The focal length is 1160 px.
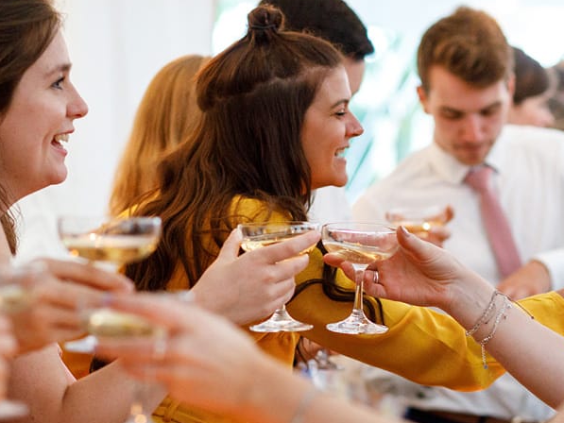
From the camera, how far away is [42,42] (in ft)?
7.52

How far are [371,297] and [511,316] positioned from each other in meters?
0.32

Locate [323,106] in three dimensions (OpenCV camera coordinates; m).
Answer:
(0.10, -0.25, 2.75)

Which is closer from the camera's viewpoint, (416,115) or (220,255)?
(220,255)

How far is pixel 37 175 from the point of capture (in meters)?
2.30

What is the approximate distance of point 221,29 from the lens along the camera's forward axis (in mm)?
6421

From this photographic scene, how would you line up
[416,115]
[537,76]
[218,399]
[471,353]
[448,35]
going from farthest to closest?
1. [416,115]
2. [537,76]
3. [448,35]
4. [471,353]
5. [218,399]

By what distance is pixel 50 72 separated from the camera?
231 centimetres

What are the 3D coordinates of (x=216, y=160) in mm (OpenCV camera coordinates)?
(-151, -120, 2721)

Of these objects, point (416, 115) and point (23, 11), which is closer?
point (23, 11)

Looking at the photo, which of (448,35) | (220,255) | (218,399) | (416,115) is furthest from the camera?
(416,115)

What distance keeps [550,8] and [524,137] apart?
309cm

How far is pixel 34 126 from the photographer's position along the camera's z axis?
7.48ft

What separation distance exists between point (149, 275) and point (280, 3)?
3.95 feet

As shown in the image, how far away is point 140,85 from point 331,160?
2.82 m

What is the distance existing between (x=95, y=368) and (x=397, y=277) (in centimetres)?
73

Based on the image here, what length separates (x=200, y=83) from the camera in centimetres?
283

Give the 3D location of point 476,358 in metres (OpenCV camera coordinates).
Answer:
(0.44, 0.33, 2.56)

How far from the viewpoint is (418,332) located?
8.46 feet

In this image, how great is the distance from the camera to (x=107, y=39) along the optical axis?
17.5ft

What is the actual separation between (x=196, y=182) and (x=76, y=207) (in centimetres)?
251

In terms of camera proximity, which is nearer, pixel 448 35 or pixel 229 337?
pixel 229 337

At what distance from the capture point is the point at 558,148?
4.64m
